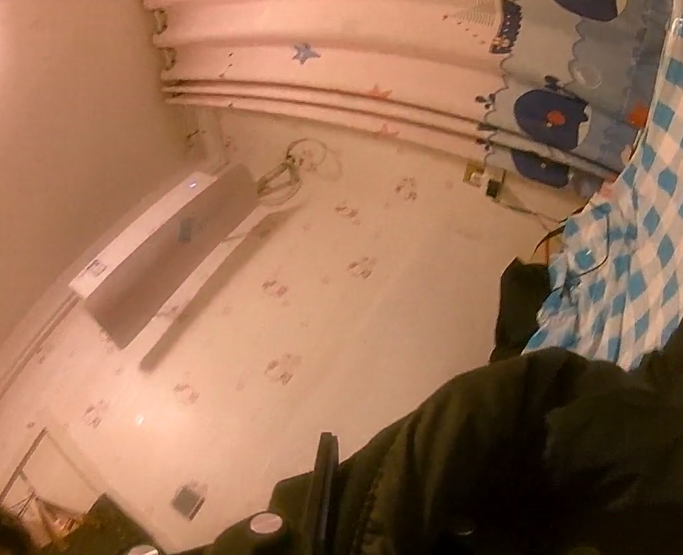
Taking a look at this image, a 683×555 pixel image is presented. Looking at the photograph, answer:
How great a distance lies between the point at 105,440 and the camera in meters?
1.15

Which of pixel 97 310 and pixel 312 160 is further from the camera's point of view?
pixel 312 160

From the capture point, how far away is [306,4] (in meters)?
1.21

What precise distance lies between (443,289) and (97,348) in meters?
1.40

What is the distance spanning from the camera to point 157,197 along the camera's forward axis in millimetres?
2008

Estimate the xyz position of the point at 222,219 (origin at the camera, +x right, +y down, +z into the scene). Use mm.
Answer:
(-511, -261, 1701)

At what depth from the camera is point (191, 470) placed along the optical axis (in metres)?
1.09

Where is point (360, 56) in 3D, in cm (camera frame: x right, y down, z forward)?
(5.5, -78.1, 126.9)

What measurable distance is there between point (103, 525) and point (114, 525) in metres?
0.04

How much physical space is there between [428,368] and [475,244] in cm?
64.7

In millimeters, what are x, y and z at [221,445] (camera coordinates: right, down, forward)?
(-382, 510, 1144)

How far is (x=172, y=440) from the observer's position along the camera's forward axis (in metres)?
1.16

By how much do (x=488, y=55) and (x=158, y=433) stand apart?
1574 millimetres

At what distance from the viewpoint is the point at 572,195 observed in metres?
1.23

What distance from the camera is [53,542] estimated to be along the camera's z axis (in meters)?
0.83

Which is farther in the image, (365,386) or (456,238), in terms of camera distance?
(456,238)

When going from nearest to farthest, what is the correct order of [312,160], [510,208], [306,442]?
[306,442] → [510,208] → [312,160]

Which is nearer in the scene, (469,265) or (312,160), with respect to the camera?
(469,265)

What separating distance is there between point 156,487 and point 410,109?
1485 mm

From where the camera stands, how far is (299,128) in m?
1.84

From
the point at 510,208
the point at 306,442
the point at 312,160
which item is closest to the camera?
the point at 306,442

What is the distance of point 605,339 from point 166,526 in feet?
4.21

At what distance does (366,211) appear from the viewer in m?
1.85
